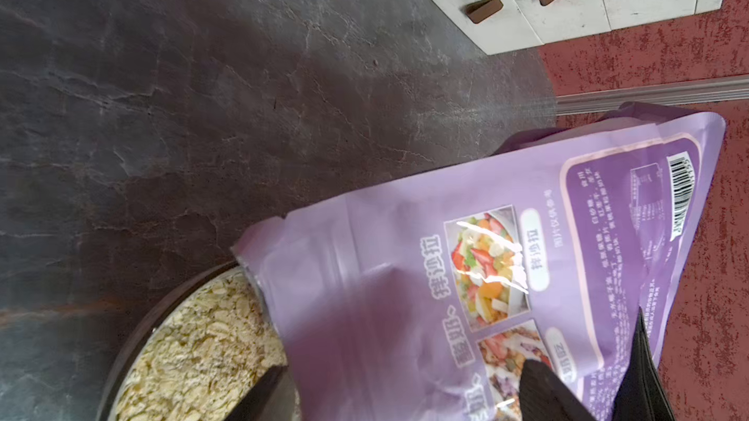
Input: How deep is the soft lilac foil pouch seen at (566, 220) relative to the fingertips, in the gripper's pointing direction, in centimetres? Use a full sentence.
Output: Measured along the approach axis, the fingertips are short of the soft lilac foil pouch seen at (566, 220) by 5.9 centimetres.
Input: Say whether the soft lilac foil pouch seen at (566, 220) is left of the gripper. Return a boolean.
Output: False
